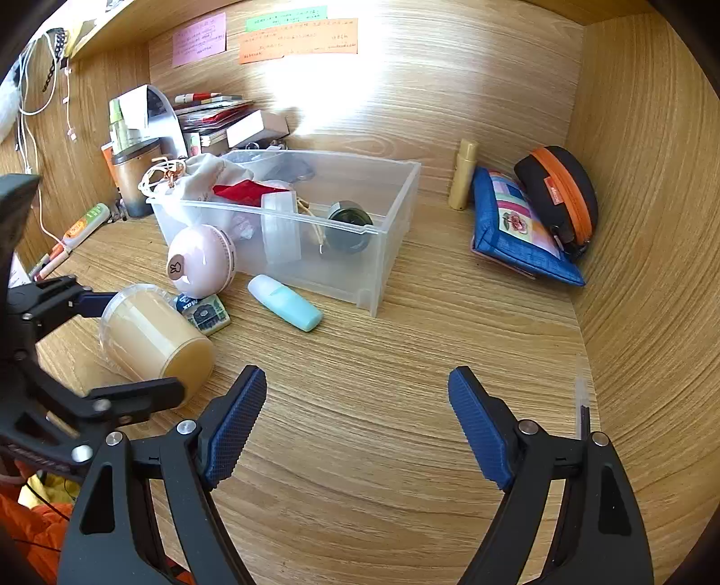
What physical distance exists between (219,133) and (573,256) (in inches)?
19.48

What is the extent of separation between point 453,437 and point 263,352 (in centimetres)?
14.1

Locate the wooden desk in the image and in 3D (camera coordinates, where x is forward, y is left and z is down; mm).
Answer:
[382, 450], at (144, -15, 88)

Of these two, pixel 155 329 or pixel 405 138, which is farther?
pixel 405 138

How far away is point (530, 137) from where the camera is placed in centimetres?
28.6

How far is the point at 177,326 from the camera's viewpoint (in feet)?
0.46

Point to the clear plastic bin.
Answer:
(391,253)

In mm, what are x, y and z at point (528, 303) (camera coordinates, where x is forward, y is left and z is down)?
(235, -169, 4)

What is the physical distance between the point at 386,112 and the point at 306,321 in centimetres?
32.8

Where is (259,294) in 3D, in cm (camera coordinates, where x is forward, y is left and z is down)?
(21.6, 7.8, -0.3)

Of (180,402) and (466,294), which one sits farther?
(466,294)

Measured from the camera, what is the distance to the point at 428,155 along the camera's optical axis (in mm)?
362

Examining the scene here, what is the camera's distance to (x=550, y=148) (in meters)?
0.23

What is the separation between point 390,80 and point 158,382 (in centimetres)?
42.4

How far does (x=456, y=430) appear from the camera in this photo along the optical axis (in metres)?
0.15

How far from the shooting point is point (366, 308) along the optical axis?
8.70 inches

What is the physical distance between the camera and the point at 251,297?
0.23 meters

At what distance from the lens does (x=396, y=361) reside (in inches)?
7.45

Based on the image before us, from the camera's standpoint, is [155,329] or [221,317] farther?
[221,317]
